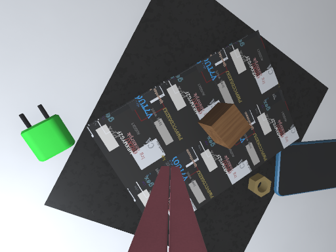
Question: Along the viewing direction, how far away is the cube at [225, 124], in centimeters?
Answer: around 23.7cm

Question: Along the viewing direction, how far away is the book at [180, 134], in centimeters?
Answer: around 26.1cm

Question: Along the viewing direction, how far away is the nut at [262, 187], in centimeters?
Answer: around 32.3cm

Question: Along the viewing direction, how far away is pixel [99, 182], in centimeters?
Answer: around 26.5cm

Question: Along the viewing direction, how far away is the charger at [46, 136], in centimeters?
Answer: around 22.7cm

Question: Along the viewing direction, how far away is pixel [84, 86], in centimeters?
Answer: around 24.9cm

